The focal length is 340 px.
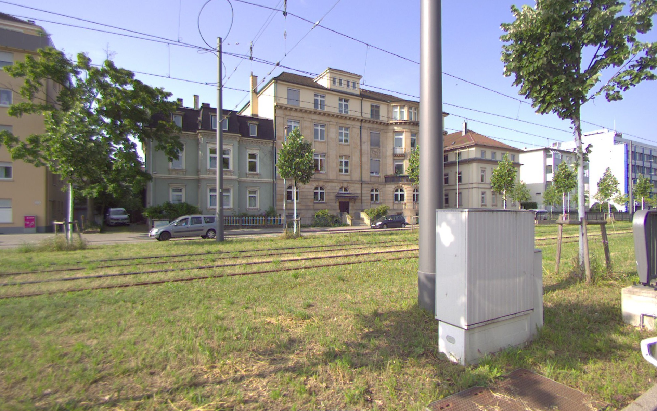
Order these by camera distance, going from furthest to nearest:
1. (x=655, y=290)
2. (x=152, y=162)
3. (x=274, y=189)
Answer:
(x=274, y=189) → (x=152, y=162) → (x=655, y=290)

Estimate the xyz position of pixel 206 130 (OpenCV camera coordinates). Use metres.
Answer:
(-12.53, -7.46, 33.81)

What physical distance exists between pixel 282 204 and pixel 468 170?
3677cm

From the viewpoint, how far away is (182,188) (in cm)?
3393

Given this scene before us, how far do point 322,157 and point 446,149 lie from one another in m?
29.2

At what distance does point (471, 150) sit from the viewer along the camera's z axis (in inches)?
2240

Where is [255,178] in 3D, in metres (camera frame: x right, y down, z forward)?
(-8.45, -3.20, 37.66)

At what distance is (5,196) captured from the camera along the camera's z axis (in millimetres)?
26287

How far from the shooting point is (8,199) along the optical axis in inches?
1038

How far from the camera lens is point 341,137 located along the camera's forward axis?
144 ft

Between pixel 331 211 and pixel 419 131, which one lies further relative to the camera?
pixel 331 211

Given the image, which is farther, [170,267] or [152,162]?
[152,162]

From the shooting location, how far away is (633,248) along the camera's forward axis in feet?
14.5

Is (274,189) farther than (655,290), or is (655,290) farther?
(274,189)

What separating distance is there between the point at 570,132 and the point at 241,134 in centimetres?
3409

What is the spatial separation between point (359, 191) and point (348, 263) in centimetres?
3646

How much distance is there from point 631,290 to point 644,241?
2.40 feet

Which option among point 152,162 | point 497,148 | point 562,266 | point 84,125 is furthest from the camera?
point 497,148

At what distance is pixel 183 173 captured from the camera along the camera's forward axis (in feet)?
111

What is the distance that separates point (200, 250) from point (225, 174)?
947 inches

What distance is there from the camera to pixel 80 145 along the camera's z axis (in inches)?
524

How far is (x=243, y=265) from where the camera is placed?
29.1 ft

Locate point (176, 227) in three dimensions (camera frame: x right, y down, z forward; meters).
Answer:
(-10.09, 1.24, 22.02)
